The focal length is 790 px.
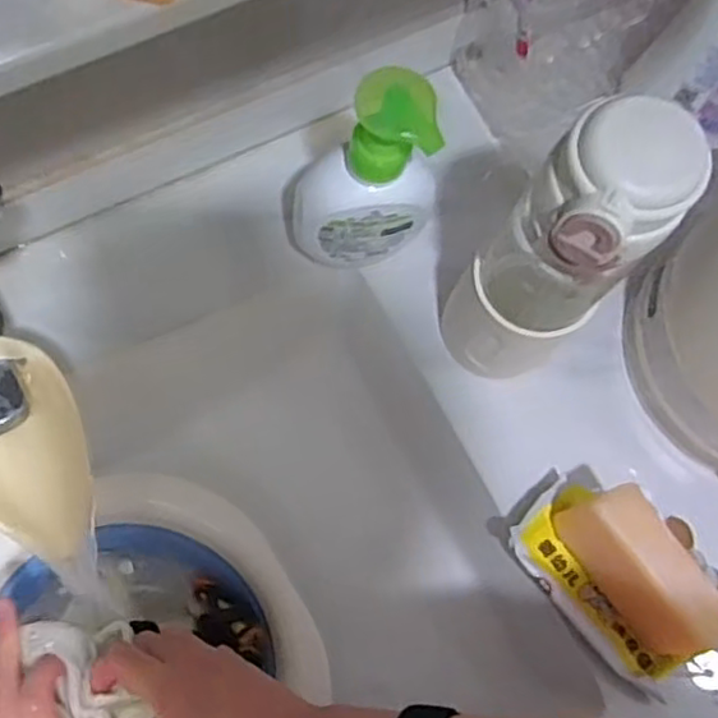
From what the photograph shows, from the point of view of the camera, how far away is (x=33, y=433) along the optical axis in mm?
426

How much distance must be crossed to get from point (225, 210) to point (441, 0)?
0.207 m

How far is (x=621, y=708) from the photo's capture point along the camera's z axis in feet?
1.660

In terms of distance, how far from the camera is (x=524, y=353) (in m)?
0.567

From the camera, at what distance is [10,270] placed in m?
0.551

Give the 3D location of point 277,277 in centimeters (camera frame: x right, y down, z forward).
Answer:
(-6.4, -5.7, 60.1)

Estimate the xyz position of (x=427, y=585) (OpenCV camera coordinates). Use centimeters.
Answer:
(4.9, 17.7, 60.8)

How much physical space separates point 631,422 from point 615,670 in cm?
17.2

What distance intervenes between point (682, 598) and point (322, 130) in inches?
15.44

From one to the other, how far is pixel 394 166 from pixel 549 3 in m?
0.163

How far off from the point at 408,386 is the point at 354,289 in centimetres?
8.1

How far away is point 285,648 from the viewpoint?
0.540 m

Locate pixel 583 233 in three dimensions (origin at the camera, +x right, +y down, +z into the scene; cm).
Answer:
(9.9, -5.4, 40.5)

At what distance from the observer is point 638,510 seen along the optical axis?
0.487 meters

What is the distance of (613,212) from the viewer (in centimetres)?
39.3

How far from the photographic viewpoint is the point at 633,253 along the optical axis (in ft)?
1.340

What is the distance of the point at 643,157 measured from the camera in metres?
0.402

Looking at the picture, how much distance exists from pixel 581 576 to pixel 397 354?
0.193 m
